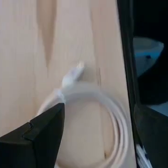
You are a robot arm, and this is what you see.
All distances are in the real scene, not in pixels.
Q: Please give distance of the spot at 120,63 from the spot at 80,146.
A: roughly 14.7 cm
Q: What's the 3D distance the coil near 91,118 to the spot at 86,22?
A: roughly 15.1 cm
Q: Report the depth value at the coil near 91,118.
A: roughly 22.4 cm
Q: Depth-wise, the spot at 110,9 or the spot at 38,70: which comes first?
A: the spot at 38,70
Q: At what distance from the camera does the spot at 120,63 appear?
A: roughly 25.5 cm
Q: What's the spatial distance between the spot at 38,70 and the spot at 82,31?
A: roughly 9.4 cm
